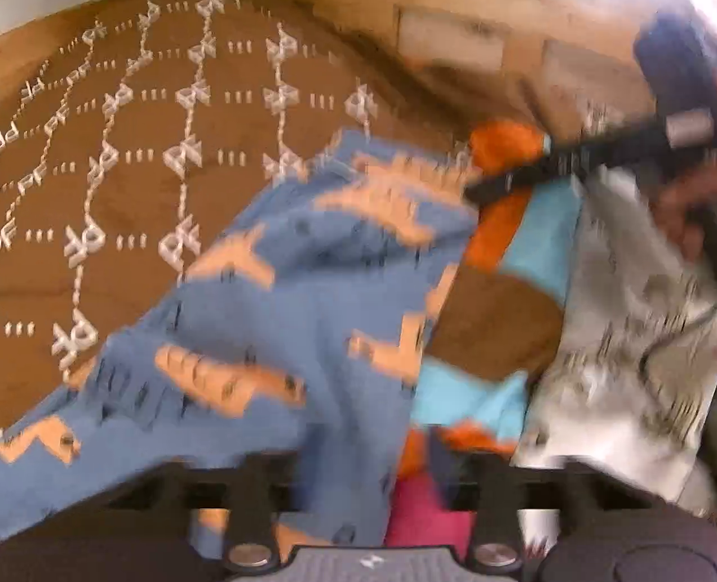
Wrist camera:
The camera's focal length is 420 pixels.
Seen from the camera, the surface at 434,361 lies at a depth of one hundred ninety-one millimetres.
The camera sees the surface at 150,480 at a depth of seventy-seven millimetres.
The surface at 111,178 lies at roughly two hundred thirty-seven millimetres from the camera.
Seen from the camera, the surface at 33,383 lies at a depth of one hundred sixty-eight millimetres.
